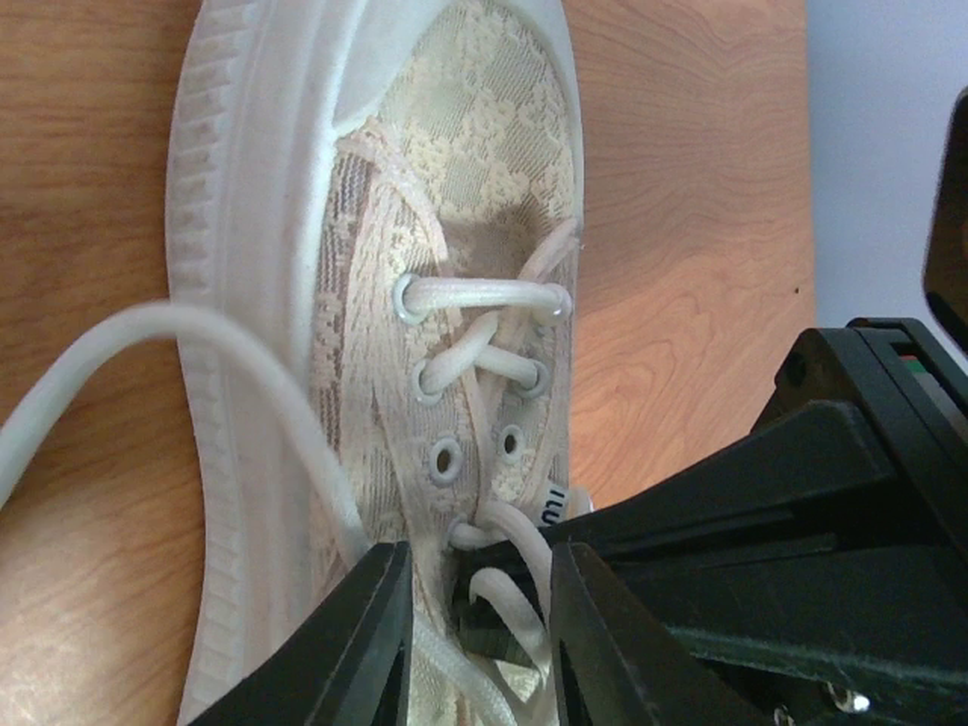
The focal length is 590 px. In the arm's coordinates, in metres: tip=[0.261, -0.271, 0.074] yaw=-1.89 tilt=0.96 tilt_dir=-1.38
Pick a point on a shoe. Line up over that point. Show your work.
Shoe: pixel (374, 159)
Spot straight below the gripper: (417, 559)
Gap right in the picture ≈ -0.009 m
Gap up in the picture ≈ 0.069 m
Picture right, in the arm's axes = (cos(yaw), sin(yaw)) = (cos(-1.89), sin(-1.89)) = (-0.314, -0.949)
Picture up, in the arm's axes = (-sin(yaw), cos(yaw)) = (0.949, -0.314)
Move = gap right × picture right + gap up × picture up = -0.009 × (-0.314, -0.949) + 0.069 × (0.949, -0.314) = (0.068, -0.013) m
Goal = tip + move = (0.261, -0.271) + (0.068, -0.013) = (0.329, -0.284) m
Length of the move = √(0.068² + (-0.013)²) = 0.069 m
Already lined up (within 0.02 m)? 0.069 ≥ 0.02, so no
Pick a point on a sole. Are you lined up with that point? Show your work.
Sole: pixel (283, 76)
Spot straight below the gripper: (417, 559)
Gap right in the picture ≈ -0.019 m
Gap up in the picture ≈ 0.082 m
Picture right, in the arm's axes = (cos(yaw), sin(yaw)) = (cos(-1.89), sin(-1.89)) = (-0.314, -0.949)
Picture up, in the arm's axes = (-sin(yaw), cos(yaw)) = (0.949, -0.314)
Move = gap right × picture right + gap up × picture up = -0.019 × (-0.314, -0.949) + 0.082 × (0.949, -0.314) = (0.084, -0.008) m
Goal = tip + move = (0.261, -0.271) + (0.084, -0.008) = (0.345, -0.279) m
Length of the move = √(0.084² + (-0.008)²) = 0.084 m
Lined up (within 0.02 m)? 0.084 ≥ 0.02, so no
